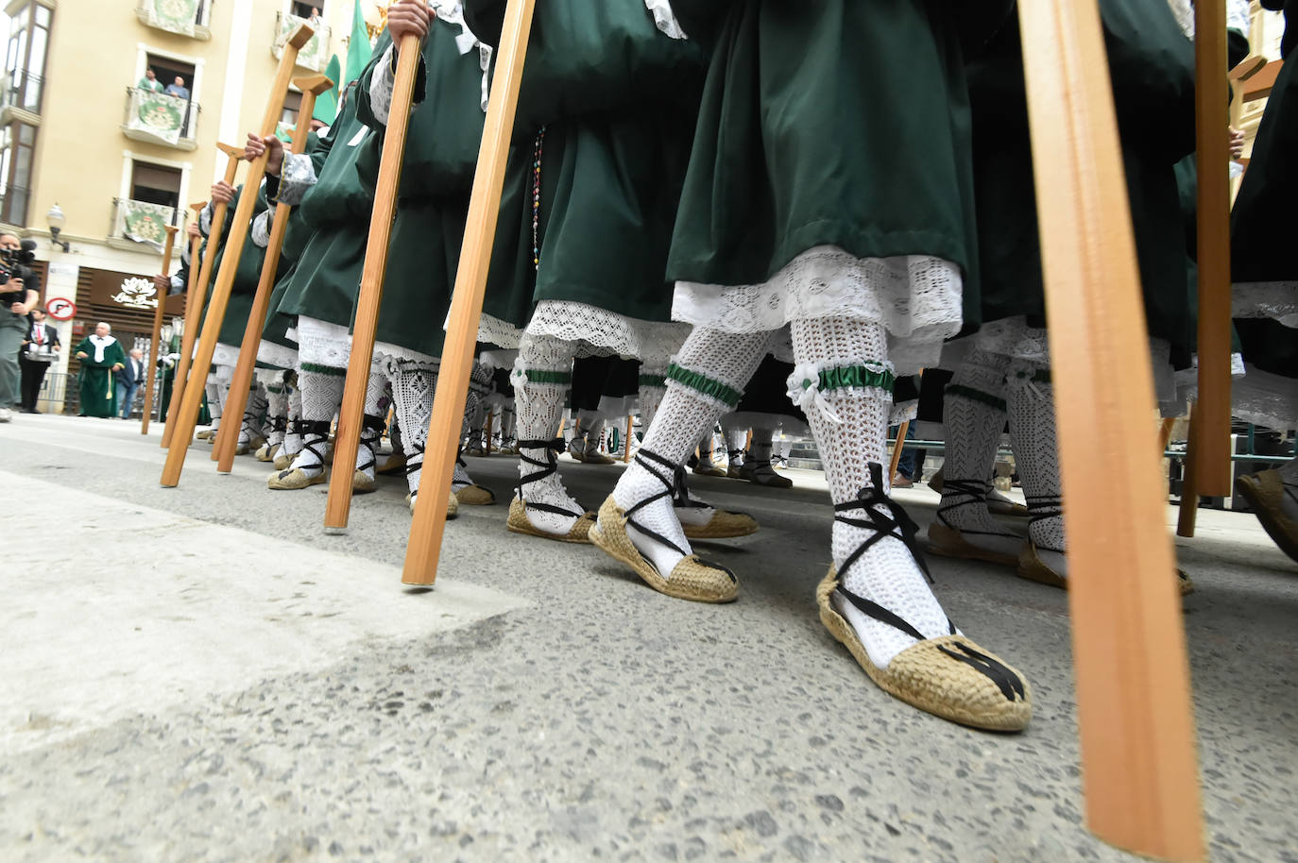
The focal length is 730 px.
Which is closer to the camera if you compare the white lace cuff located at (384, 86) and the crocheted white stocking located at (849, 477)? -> Closer: the crocheted white stocking
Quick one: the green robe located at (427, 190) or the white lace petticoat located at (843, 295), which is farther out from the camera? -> The green robe, it's more distant.
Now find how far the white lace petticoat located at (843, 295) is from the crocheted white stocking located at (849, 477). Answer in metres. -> It's about 0.258 metres.
